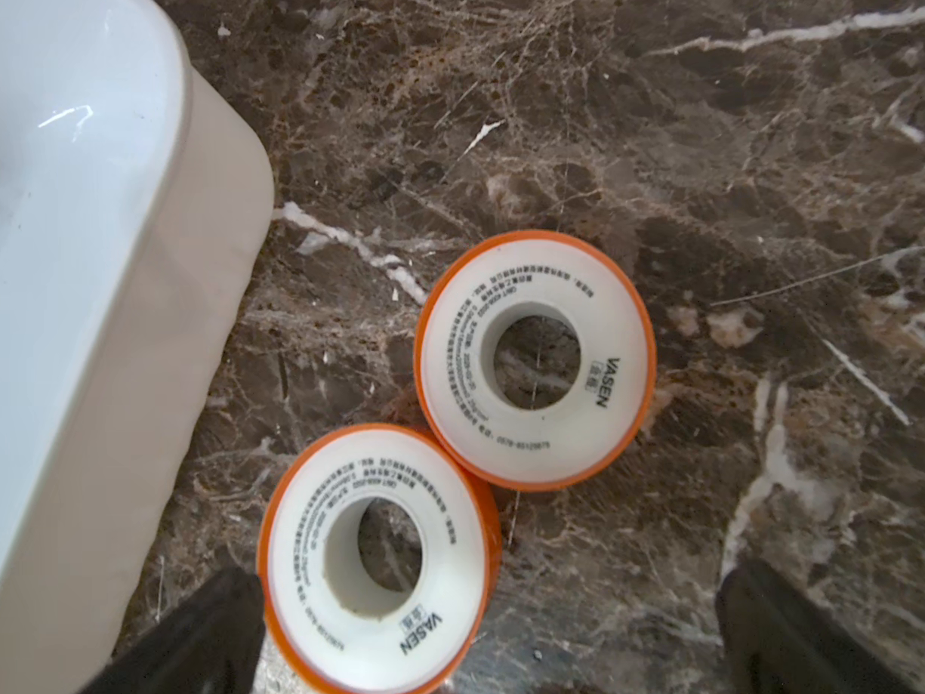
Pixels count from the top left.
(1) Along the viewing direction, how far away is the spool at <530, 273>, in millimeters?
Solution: It's roughly 158 mm from the lens.
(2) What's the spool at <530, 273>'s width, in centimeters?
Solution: I'd put it at 7.2 cm.
